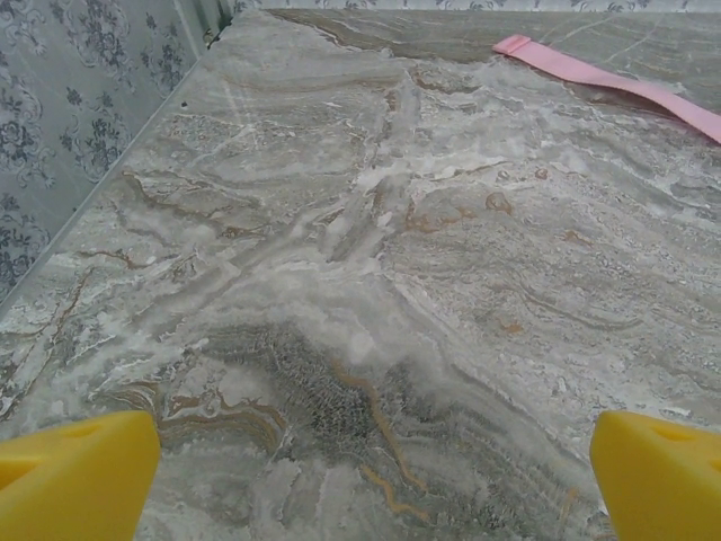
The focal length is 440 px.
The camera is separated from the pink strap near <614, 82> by 0.284m.
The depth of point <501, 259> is 0.214m.
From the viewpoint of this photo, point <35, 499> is 0.063m away.
